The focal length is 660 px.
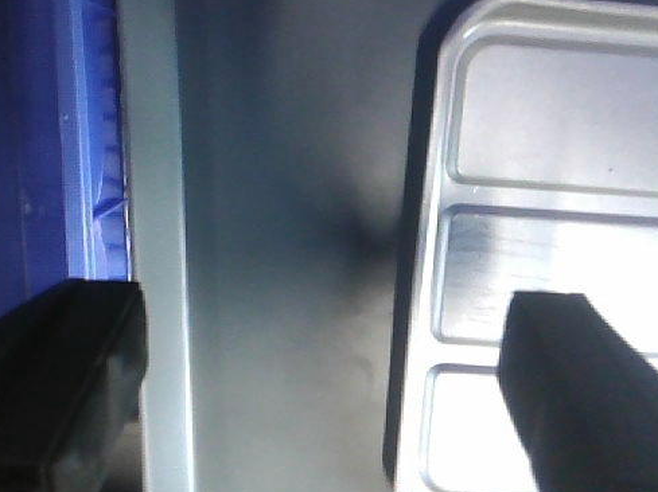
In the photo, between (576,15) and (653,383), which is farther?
(576,15)

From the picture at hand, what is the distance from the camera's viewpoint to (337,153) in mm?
152

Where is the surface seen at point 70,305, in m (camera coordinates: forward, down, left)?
(0.102, 0.009, 0.040)

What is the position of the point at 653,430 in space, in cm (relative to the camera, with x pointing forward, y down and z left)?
(8.1, 2.1, -3.8)

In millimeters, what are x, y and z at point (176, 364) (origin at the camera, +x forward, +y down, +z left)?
(169, 30, 38)

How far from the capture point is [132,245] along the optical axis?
15.6cm

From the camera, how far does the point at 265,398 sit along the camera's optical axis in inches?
6.68

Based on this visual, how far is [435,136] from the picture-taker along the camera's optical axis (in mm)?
146

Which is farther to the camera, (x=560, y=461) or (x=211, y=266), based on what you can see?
(x=211, y=266)

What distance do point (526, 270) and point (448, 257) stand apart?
0.018 metres

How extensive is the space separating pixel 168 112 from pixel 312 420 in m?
0.084

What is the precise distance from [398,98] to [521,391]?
6.9 centimetres

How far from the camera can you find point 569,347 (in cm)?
9.8

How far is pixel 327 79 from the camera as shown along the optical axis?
0.147 m

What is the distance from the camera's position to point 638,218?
6.11 inches

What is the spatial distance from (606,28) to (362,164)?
60mm

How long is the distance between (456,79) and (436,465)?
3.72 inches

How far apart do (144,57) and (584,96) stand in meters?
0.098

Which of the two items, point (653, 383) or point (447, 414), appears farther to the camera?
point (447, 414)

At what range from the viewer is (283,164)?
0.152m

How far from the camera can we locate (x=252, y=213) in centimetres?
15.6
